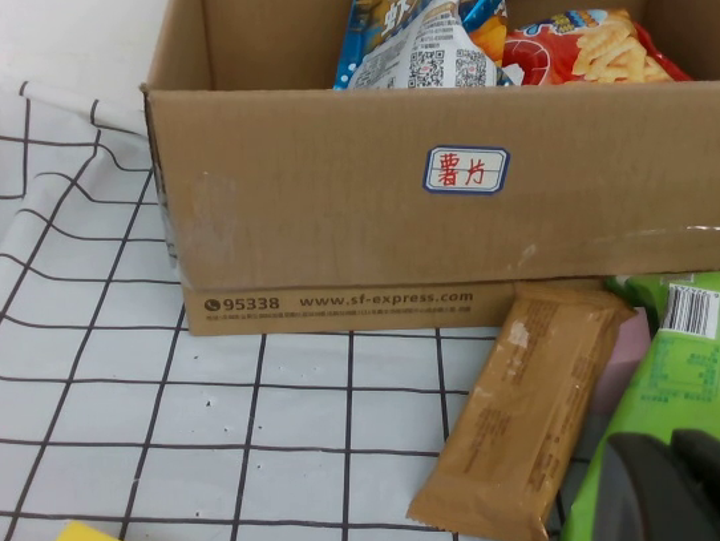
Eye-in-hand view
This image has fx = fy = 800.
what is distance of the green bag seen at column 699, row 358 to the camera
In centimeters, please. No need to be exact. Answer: The camera is 34 centimeters from the green bag seen at column 699, row 358.
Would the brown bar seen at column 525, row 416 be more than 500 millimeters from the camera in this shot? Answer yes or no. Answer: No.
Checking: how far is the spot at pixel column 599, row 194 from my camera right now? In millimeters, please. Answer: I'd say 404 millimeters.
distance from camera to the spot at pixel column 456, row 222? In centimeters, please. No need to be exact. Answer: Roughly 41 centimeters.
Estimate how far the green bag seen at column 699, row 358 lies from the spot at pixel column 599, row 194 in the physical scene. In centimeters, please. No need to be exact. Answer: About 10 centimeters, straight-line.
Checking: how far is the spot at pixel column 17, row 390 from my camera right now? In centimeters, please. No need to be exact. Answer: Looks like 43 centimeters.
